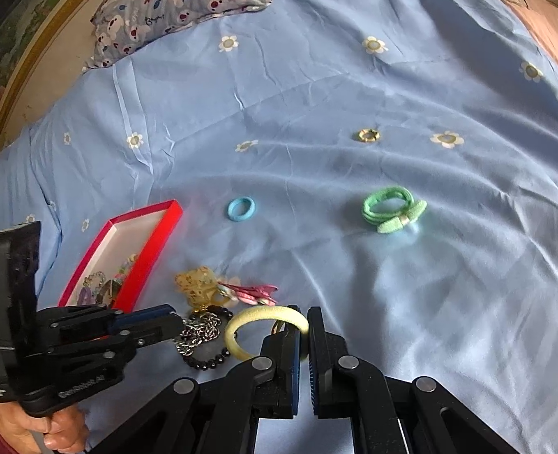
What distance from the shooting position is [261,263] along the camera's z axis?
0.764 feet

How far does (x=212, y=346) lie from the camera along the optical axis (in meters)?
0.181

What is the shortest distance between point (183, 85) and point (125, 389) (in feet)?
1.961

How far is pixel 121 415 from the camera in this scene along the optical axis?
15.0cm

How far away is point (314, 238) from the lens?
226 millimetres

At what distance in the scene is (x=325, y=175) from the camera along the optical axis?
0.280 meters

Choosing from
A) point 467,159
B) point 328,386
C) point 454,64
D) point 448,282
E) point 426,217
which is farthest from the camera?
point 454,64

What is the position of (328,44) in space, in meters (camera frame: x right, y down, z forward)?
(0.090, -0.378, 0.414)

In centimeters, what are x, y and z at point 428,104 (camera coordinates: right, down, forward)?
(24.6, -21.4, 33.8)

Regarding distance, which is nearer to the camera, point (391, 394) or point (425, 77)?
point (391, 394)

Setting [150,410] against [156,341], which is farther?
[156,341]

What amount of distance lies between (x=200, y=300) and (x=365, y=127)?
320 millimetres

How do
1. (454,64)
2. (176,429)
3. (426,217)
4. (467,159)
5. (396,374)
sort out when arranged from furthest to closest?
(454,64)
(467,159)
(426,217)
(396,374)
(176,429)

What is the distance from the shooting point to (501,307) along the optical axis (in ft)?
0.349

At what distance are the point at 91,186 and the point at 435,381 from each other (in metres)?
0.843

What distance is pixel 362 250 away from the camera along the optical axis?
193 millimetres

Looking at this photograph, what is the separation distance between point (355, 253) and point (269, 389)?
0.146 m

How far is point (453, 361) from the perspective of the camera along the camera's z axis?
101mm

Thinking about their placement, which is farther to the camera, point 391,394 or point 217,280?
point 217,280

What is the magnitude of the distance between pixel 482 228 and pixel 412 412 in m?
0.168

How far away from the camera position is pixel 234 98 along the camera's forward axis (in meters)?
0.494

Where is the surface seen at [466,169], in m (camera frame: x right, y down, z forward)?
(0.187, -0.063, 0.200)

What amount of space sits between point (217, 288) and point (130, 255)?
0.237 meters
